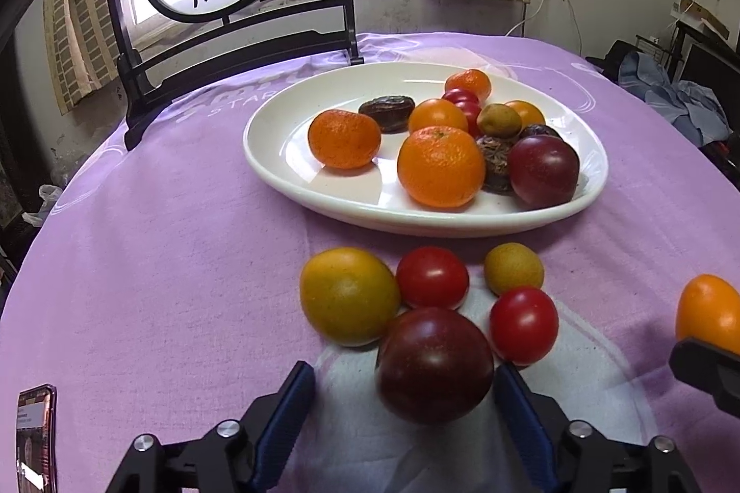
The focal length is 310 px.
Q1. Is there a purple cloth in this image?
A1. Yes.

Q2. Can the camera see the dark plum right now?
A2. Yes.

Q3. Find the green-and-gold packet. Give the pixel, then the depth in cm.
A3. The camera can't see the green-and-gold packet from here.

